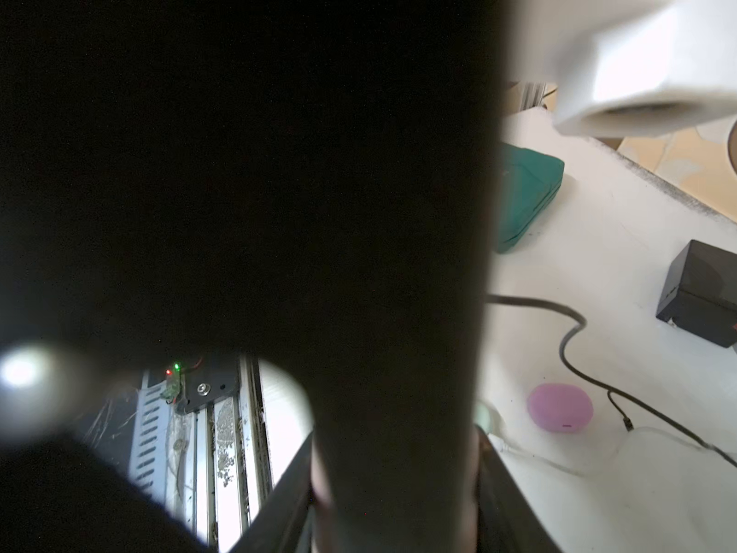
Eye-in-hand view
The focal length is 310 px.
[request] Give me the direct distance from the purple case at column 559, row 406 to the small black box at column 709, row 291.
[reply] about 0.210 meters
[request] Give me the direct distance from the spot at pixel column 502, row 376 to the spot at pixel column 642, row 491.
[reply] about 0.143 meters
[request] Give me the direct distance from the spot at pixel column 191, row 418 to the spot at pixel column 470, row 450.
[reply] about 0.399 meters
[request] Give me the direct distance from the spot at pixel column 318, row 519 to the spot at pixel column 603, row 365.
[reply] about 0.380 meters
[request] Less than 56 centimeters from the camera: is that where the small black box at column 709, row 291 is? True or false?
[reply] true
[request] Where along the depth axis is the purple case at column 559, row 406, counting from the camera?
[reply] about 0.314 meters
